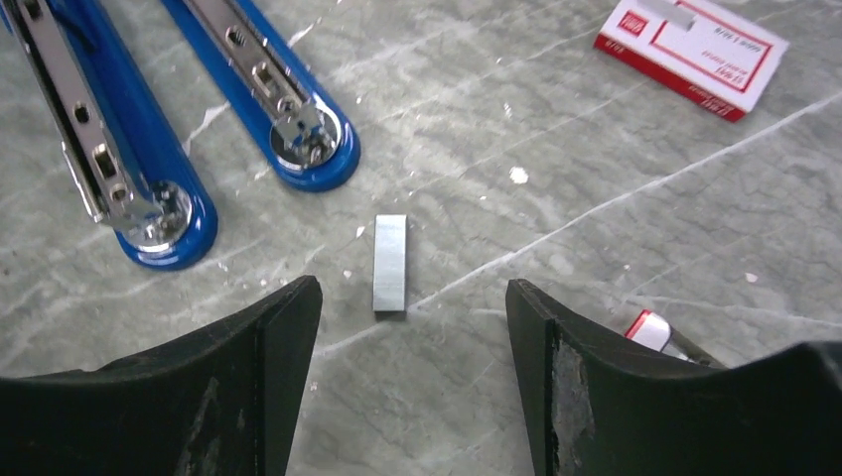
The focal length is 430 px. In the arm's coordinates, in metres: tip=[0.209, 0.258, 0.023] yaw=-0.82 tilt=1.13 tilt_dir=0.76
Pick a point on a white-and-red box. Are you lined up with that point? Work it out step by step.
White-and-red box: at (682, 40)
Going straight down, the gripper lands at: (415, 296)
Gap right in the image ≈ 0.111 m
Gap up in the image ≈ 0.106 m
Image right, in the arm's axes = (cos(yaw), sin(yaw)) = (cos(-0.82), sin(-0.82)) = (0.682, -0.731)
Image up, in the arm's axes = (-sin(yaw), cos(yaw)) = (0.731, 0.682)
Move = gap right * image right + gap up * image up = 0.111 * (0.682, -0.731) + 0.106 * (0.731, 0.682) = (0.153, -0.009) m
New position = tip + move = (0.209, 0.258) + (0.153, -0.009) = (0.362, 0.249) m
Length of the move = sqrt(0.153^2 + (-0.009)^2) = 0.153 m
Lined up (within 0.02 m)? 0.153 >= 0.02, so no
